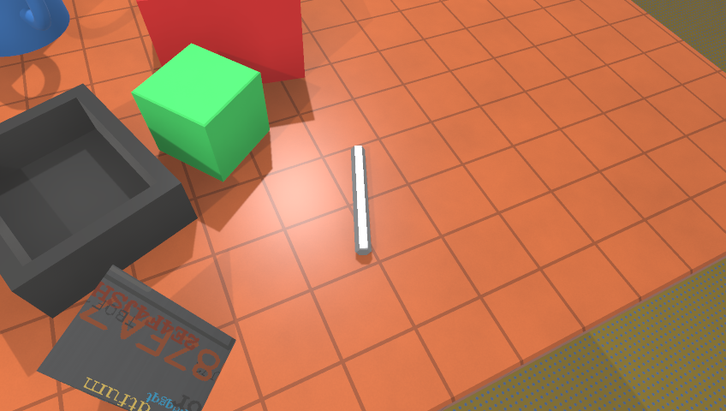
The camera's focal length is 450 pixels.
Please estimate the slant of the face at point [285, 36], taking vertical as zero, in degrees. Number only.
0
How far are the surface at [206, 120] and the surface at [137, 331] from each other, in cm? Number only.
11.4
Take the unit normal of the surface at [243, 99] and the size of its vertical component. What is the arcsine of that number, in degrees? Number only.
0
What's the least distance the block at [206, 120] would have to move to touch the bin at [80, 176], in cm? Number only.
1.2
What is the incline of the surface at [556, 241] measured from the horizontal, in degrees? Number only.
0
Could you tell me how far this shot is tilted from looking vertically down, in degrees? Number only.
34
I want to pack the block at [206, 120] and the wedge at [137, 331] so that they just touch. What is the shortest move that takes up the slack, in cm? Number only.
8.8
